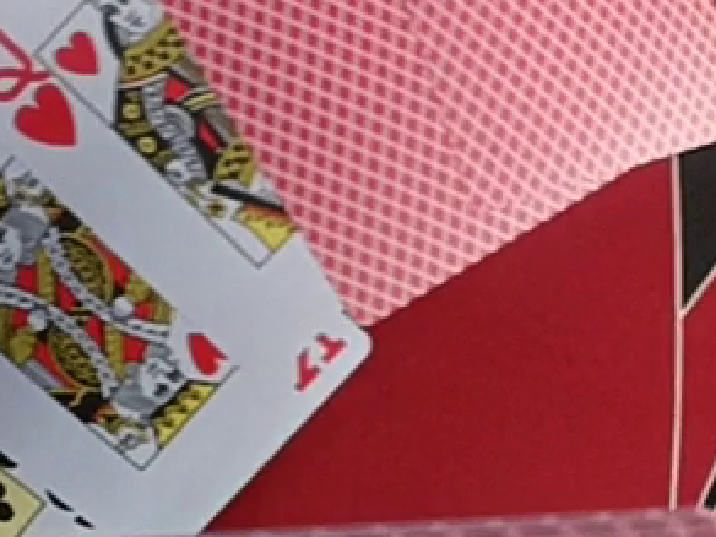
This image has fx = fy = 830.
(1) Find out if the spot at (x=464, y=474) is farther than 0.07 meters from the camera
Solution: Yes
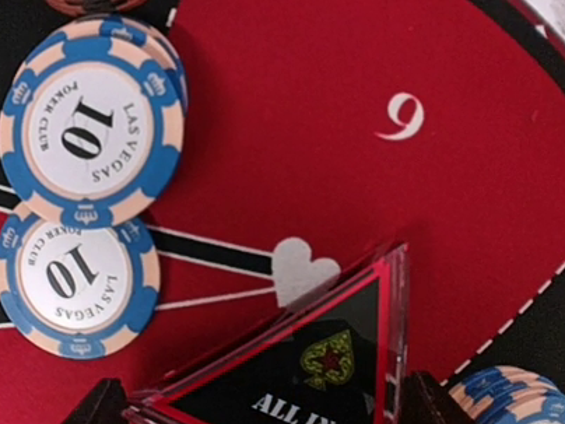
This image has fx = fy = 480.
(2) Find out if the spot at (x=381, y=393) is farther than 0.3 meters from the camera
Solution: No
